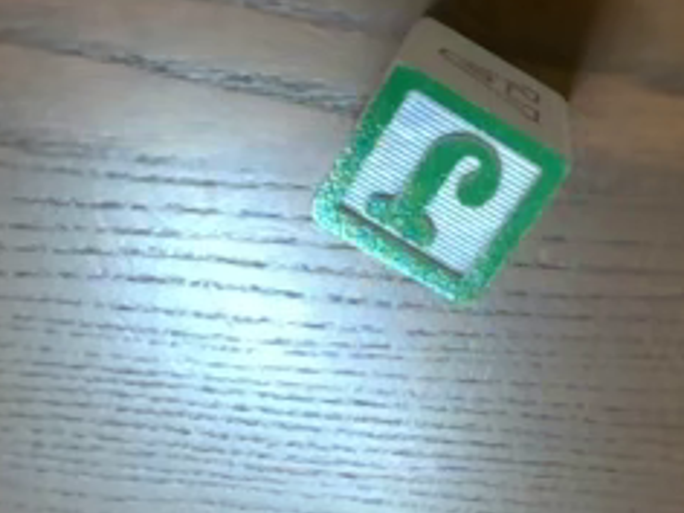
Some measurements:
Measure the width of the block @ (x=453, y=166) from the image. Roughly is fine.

~3 centimeters

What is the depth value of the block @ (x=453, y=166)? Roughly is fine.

~14 centimeters

